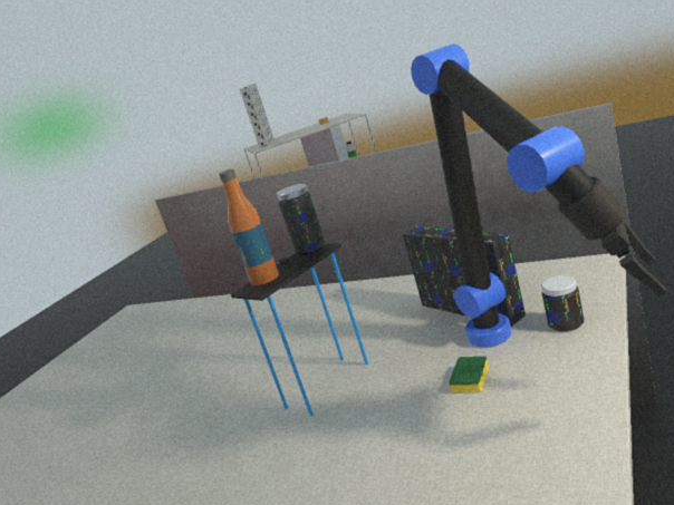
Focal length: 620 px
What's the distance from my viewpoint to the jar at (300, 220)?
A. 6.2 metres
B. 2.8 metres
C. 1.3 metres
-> C
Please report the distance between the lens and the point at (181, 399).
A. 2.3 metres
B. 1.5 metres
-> B
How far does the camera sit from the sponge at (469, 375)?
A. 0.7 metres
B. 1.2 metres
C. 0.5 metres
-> B
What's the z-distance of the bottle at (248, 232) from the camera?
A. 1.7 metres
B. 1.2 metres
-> B
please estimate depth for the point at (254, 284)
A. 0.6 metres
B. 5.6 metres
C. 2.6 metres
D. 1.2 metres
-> D
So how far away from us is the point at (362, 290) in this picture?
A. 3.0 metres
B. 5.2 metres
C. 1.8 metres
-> C
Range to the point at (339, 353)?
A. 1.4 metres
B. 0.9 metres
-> A
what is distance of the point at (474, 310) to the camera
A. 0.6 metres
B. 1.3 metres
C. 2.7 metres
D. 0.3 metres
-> B
